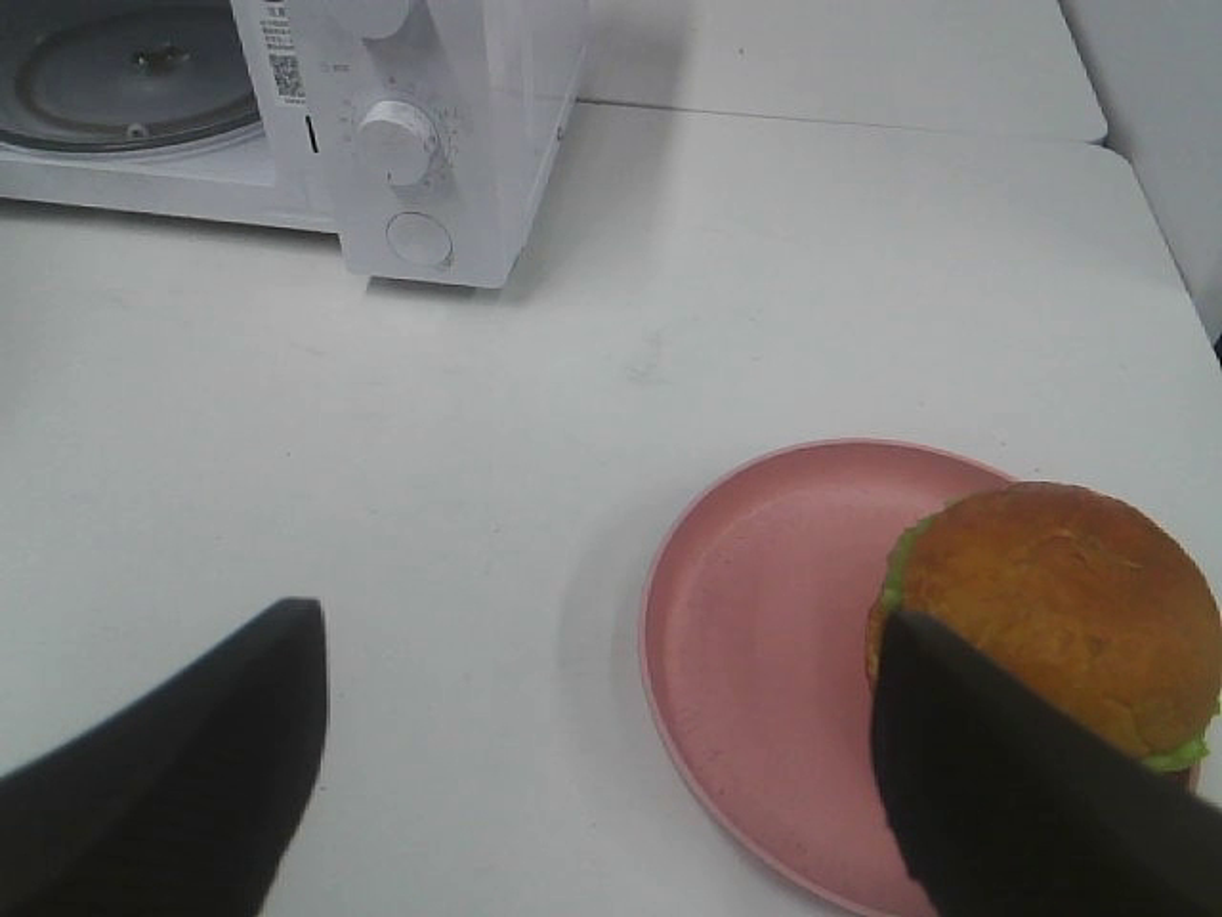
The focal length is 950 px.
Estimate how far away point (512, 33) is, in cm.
47.9
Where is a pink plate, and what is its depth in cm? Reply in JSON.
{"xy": [766, 577], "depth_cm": 40.6}
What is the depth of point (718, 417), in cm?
48.4
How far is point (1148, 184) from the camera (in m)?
0.619
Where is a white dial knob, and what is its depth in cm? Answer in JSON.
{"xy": [396, 134], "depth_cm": 45.1}
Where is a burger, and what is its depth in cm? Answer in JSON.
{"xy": [1054, 577], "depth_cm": 30.4}
